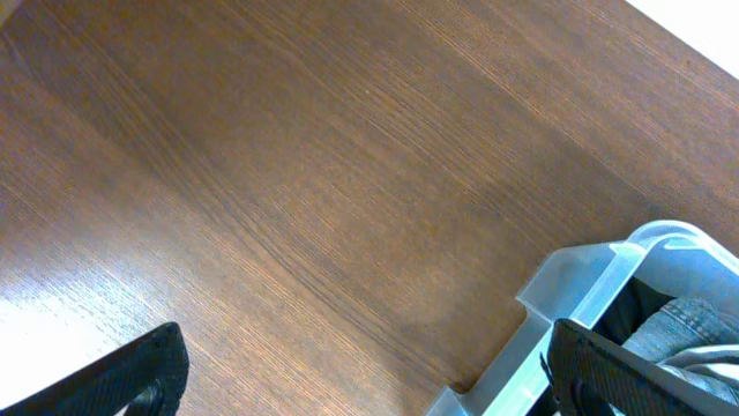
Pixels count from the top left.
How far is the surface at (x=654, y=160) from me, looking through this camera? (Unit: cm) Close to 35.8 cm.
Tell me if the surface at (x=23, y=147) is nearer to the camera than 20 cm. no
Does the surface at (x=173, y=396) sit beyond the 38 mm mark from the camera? yes
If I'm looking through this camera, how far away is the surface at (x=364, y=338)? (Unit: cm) I'd estimate 35.0 cm.
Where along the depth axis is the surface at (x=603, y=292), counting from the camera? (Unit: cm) Looks like 22.0 cm.
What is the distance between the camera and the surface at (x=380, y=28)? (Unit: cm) That's 37.1 cm.
